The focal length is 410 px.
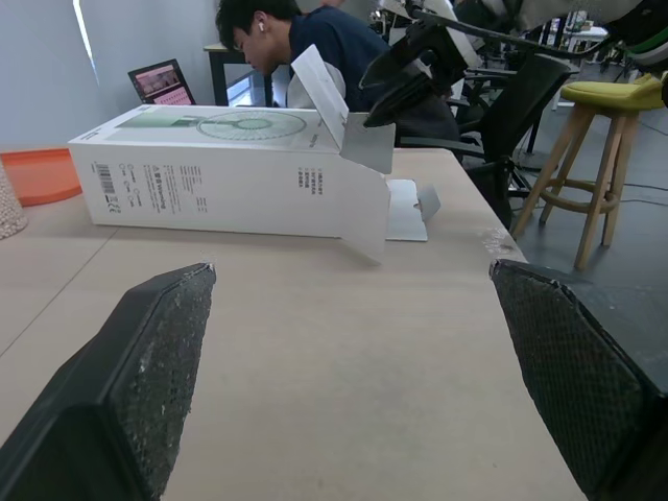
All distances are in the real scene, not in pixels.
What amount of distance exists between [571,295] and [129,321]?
0.076 m

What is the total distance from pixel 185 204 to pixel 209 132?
0.076 metres

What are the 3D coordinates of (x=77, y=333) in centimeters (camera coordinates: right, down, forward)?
(-17.6, 5.6, 27.4)

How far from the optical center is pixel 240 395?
0.766ft

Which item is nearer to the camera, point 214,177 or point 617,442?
point 617,442

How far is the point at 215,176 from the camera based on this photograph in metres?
0.363

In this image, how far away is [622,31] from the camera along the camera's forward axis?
0.321m

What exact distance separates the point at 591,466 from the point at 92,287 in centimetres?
34.4

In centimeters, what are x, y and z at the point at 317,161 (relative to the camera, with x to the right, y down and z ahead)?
(-1.6, -7.8, 35.4)

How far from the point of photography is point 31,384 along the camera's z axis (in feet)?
0.774

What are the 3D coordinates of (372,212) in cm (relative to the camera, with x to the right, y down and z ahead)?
(3.1, -3.3, 35.3)

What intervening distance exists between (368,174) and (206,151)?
0.144 m

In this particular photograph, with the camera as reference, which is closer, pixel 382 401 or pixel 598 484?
pixel 598 484

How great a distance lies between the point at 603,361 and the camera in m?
0.062

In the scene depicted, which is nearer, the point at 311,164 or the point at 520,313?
the point at 520,313

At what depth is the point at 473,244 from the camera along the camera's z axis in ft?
1.290

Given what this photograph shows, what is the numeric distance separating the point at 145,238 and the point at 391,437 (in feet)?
0.944

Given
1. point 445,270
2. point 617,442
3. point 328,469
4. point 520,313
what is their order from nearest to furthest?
point 617,442, point 520,313, point 328,469, point 445,270

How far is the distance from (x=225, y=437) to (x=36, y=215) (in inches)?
13.80

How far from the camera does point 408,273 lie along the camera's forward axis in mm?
347

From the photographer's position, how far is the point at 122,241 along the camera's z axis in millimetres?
374

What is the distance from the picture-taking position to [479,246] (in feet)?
1.278

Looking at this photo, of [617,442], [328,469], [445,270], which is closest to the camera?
[617,442]
